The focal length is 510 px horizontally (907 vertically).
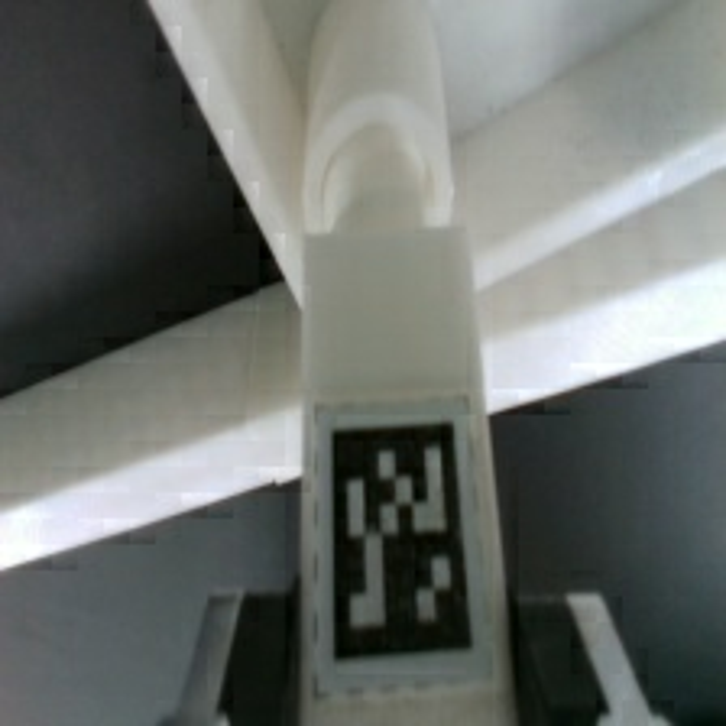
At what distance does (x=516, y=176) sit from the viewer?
138mm

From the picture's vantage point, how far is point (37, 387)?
0.188 metres

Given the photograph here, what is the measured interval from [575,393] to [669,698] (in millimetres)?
263

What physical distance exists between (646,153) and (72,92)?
5.87 inches

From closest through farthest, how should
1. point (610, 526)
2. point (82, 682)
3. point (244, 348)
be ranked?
point (244, 348), point (610, 526), point (82, 682)

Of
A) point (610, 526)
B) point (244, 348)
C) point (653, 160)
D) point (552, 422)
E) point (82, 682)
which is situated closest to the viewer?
point (653, 160)

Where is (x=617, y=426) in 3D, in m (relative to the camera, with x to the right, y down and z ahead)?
(0.103, 0.016, 0.213)

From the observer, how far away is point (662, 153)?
0.130 m

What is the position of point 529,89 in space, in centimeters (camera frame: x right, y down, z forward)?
(4.3, -4.0, 13.7)

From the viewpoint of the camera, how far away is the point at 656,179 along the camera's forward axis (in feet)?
0.426

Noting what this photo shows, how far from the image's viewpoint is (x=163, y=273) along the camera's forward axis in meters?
0.167

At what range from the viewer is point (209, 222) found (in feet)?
0.514

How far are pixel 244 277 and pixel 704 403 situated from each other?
182mm

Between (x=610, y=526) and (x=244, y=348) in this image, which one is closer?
(x=244, y=348)

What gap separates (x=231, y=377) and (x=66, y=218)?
55 millimetres

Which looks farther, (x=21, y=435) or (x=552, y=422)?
(x=552, y=422)

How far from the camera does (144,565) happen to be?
0.263 meters

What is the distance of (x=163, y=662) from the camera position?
32.6 cm

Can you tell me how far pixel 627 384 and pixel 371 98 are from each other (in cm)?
15.1

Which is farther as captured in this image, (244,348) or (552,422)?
(552,422)

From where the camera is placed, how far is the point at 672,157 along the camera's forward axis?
5.10 inches

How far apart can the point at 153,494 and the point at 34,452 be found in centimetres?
4.6

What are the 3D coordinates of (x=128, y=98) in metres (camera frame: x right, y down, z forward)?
(-0.064, -0.039, 0.137)
